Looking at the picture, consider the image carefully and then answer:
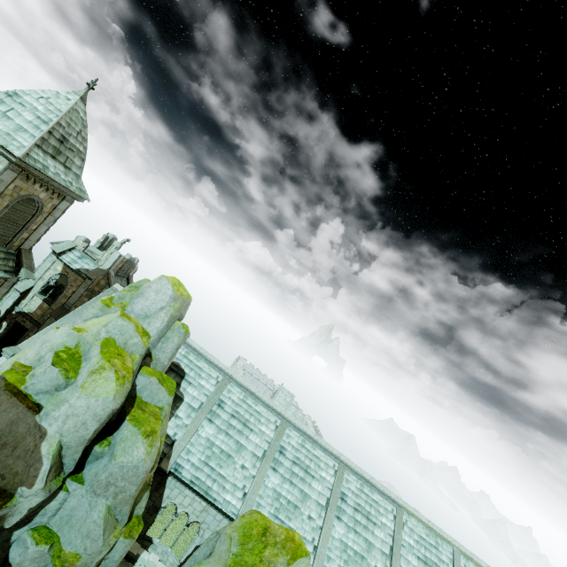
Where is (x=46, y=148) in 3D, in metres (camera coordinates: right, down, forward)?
(-13.45, -7.67, 16.09)

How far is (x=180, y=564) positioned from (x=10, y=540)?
1322cm

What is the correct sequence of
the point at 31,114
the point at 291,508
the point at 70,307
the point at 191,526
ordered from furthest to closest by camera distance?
the point at 191,526 → the point at 70,307 → the point at 291,508 → the point at 31,114

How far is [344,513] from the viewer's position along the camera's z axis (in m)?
21.5

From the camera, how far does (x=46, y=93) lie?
16.7 metres

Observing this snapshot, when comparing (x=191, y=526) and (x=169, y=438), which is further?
(x=191, y=526)

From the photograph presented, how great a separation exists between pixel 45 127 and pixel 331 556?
32259 mm

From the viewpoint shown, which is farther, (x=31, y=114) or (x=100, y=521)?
(x=31, y=114)

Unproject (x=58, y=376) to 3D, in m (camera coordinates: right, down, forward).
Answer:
(-7.40, 3.07, 9.30)

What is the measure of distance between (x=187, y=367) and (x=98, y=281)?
14.1m

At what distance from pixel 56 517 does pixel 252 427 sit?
14.0 metres

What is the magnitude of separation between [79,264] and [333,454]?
29.4m

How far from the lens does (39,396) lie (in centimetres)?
932

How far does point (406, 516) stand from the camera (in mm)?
23438

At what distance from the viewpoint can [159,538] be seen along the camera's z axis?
18.1 meters

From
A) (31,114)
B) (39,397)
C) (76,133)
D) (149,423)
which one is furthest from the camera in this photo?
(76,133)

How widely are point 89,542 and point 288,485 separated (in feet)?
47.6

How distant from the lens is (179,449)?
1900 cm

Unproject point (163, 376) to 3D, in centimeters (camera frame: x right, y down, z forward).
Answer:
(-539, 420, 1273)

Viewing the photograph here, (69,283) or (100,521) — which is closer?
(100,521)

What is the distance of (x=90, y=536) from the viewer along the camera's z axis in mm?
9766

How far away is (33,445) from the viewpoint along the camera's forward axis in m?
8.70

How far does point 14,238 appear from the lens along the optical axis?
17.4m
